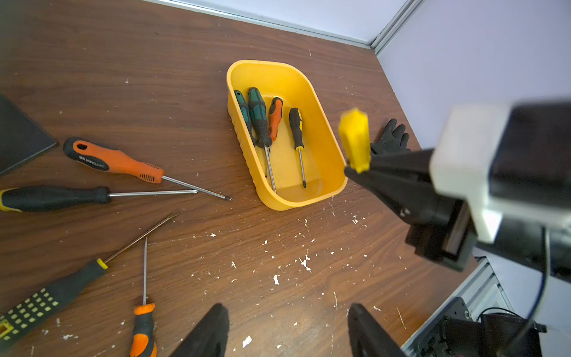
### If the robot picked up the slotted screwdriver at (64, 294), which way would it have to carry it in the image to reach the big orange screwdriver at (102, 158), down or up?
up

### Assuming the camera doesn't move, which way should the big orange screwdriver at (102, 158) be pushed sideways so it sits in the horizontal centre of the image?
right

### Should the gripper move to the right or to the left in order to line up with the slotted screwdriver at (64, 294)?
left

